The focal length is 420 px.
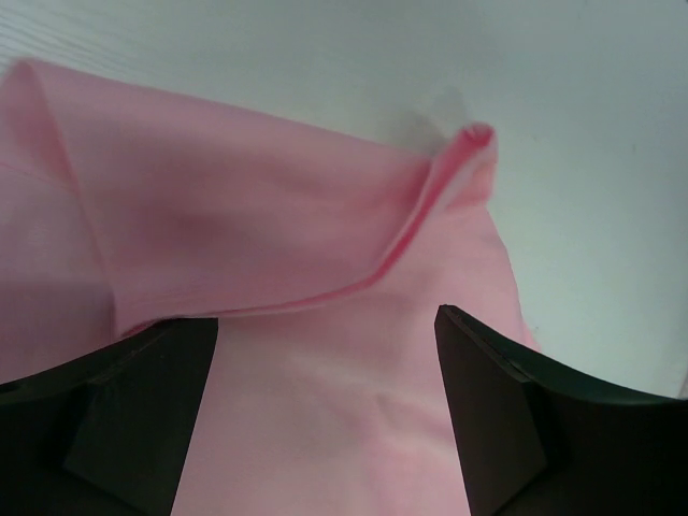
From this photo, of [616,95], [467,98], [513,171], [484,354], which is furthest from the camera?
[616,95]

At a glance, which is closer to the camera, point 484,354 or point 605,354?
point 484,354

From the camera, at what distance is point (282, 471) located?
17.4 centimetres

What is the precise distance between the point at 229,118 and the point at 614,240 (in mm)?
263

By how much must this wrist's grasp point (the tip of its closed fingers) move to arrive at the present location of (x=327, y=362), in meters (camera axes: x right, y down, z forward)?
(0.000, 0.024, 0.025)

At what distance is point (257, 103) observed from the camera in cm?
14.1

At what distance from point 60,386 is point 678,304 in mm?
443

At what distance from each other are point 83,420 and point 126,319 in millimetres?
69

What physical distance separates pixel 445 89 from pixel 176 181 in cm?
11.8

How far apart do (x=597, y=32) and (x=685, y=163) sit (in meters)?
0.15

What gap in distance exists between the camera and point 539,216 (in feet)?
0.76

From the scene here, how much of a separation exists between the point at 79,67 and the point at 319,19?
0.256 feet

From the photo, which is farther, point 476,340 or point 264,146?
point 264,146

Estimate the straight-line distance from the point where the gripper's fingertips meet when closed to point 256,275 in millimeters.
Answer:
28

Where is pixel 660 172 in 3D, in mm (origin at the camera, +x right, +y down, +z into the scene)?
(222, -64, 287)

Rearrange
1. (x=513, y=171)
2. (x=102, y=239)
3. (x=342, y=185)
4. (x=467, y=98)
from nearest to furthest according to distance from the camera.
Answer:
1. (x=102, y=239)
2. (x=342, y=185)
3. (x=467, y=98)
4. (x=513, y=171)

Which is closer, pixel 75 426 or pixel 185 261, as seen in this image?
pixel 75 426

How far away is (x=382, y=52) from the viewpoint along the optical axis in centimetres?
16.0

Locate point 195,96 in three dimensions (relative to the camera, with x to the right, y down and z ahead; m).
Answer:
(-0.045, -0.053, 0.131)

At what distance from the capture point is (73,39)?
0.370ft

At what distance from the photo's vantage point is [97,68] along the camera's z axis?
11.7 cm

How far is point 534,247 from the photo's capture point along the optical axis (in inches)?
9.31

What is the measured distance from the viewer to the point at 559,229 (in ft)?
0.80

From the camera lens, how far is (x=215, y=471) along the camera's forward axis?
0.16 metres

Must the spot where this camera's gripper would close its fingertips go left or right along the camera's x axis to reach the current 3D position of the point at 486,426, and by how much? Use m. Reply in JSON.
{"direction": "right", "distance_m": 0.039}

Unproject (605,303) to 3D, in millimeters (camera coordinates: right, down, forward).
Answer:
(188, 27, 293)

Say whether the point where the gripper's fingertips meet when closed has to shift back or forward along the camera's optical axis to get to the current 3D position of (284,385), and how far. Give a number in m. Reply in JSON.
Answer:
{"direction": "forward", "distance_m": 0.019}
